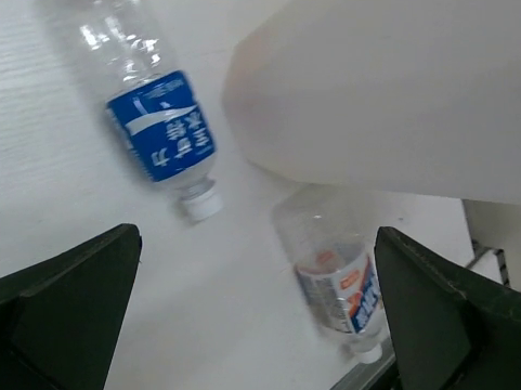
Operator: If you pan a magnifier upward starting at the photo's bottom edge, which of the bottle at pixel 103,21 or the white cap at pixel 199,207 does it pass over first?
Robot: The white cap
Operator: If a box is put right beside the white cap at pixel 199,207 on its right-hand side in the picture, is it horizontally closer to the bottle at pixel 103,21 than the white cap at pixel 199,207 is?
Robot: No
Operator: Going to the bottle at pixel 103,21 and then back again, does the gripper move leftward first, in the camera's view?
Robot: Yes
